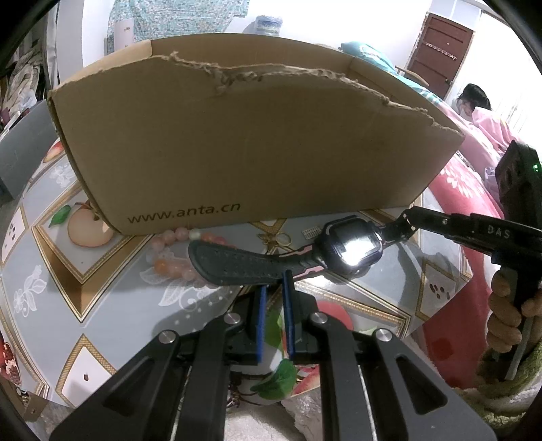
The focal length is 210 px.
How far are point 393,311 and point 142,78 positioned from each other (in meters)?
0.20

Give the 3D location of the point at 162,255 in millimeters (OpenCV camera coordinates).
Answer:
(-73, 18, 125)

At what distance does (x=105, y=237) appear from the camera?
0.398 feet

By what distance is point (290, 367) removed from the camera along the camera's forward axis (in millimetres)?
104

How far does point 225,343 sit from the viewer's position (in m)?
0.07

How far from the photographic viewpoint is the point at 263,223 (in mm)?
156

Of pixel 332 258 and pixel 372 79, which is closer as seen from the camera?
pixel 332 258

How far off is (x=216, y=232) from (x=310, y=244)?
0.07 metres

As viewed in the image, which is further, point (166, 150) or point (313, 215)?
point (313, 215)

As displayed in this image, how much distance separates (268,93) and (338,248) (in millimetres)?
108

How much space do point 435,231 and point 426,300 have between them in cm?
6.4

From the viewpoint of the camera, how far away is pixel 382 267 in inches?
6.10

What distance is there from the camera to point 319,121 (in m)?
0.09

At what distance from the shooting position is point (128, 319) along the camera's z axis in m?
0.10

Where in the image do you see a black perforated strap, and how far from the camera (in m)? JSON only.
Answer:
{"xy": [243, 266], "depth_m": 0.107}

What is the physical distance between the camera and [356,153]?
113 mm

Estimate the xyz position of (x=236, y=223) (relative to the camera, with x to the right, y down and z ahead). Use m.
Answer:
(-0.025, -0.004, 0.147)

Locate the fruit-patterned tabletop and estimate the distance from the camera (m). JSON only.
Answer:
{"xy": [101, 288], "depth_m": 0.101}
